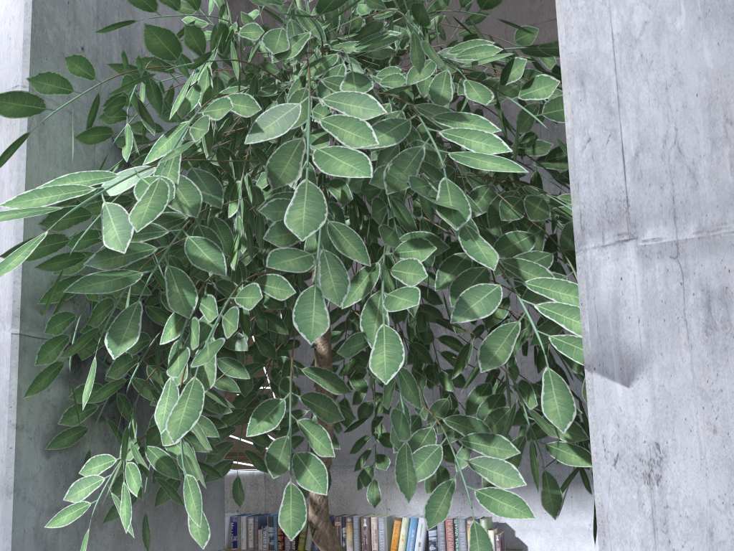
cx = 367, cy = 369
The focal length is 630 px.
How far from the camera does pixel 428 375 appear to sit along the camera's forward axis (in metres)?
1.26

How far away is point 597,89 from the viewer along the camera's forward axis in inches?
23.8

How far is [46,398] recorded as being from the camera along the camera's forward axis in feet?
2.98

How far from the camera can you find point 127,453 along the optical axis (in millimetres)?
825

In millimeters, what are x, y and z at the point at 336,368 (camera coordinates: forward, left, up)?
(1338, 65, 4)

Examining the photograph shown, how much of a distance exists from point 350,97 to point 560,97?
239mm

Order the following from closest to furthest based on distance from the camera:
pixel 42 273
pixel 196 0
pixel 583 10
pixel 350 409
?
pixel 583 10, pixel 196 0, pixel 42 273, pixel 350 409

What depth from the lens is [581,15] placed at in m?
0.62

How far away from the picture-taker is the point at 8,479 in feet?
2.77

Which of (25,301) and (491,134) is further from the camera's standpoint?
(25,301)

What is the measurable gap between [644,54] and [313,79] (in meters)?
0.44

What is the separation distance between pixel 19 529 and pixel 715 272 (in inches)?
34.8

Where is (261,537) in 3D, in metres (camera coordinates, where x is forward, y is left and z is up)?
(4.19, 0.70, -1.11)

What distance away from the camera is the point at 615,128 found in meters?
0.60

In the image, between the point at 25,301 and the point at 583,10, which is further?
the point at 25,301

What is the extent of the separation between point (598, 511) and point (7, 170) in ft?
2.97

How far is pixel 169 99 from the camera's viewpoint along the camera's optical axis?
101cm

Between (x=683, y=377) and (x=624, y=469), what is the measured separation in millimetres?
95

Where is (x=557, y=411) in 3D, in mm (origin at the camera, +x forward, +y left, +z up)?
(598, -181, -39)

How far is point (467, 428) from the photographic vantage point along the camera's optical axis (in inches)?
29.2

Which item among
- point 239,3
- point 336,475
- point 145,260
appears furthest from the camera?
point 239,3

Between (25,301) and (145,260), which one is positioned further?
(145,260)

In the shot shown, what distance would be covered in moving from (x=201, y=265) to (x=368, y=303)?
0.20 meters
